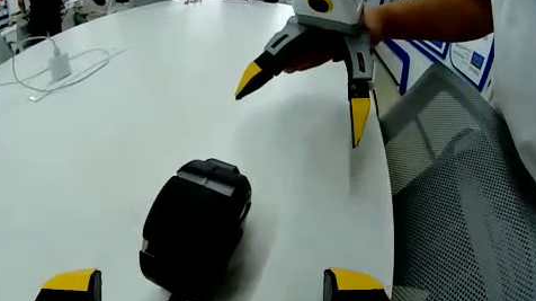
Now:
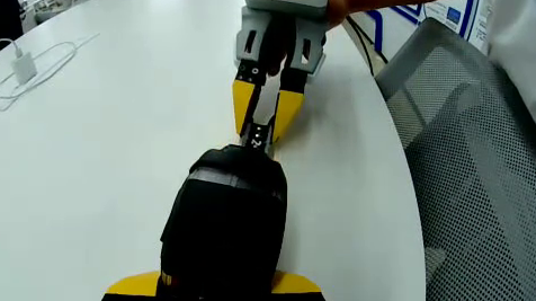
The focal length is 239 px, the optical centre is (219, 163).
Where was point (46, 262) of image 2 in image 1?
[55, 233]
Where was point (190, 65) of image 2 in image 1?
[209, 90]
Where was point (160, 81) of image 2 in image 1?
[180, 100]
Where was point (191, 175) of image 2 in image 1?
[176, 174]
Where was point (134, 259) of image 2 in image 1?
[129, 243]
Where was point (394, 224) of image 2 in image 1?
[367, 254]
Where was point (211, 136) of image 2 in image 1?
[214, 154]
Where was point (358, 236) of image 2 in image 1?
[328, 258]
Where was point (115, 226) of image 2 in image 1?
[119, 214]
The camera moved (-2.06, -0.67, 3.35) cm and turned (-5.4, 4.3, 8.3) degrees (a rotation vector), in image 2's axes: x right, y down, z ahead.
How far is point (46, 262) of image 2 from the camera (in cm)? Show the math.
Match in image 1: (55, 233)
Lens distortion: too large to triangulate
Depth ≈ 14.2 cm
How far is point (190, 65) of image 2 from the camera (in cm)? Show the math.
Match in image 1: (209, 90)
Lens distortion: too large to triangulate
Depth ≈ 32.2 cm
